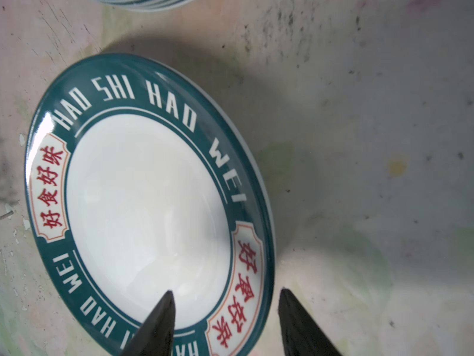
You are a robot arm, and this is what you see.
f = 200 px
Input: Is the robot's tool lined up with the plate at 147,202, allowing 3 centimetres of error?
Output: no
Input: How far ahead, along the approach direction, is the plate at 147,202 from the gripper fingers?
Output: 6.0 centimetres
